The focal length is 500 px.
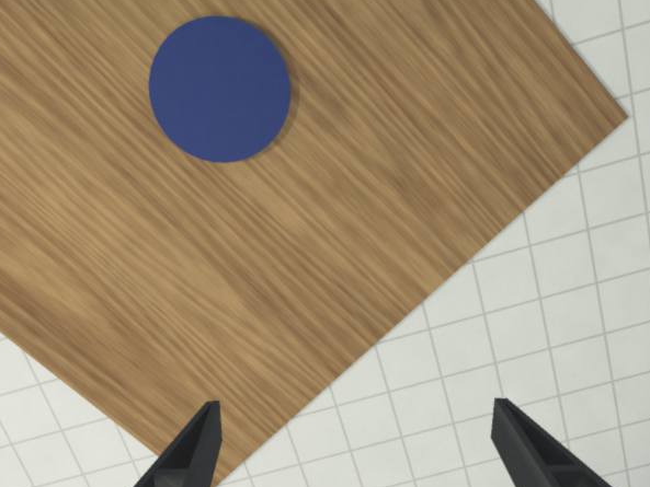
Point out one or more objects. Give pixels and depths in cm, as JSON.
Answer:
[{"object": "coaster", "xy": [219, 89], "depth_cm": 33.1}]

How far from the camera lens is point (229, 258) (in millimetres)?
366

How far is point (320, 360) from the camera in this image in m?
0.390

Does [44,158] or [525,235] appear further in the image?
[525,235]

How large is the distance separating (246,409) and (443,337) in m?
0.167

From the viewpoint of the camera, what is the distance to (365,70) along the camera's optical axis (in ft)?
1.101

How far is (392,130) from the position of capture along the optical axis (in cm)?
34.6

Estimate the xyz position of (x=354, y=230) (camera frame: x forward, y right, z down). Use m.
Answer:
(0.364, 0.022, -0.010)

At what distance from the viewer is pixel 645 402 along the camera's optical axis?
412 mm

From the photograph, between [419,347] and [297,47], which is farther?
[419,347]

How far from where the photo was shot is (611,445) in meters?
0.421

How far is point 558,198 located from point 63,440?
430 millimetres

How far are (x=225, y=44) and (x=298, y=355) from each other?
0.758 ft

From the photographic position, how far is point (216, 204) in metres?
0.355

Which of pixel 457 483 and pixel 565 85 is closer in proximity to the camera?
pixel 565 85

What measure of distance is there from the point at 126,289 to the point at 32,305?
0.238 ft

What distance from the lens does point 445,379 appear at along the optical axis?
400mm

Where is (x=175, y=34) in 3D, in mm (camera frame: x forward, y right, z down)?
(322, -97, -136)
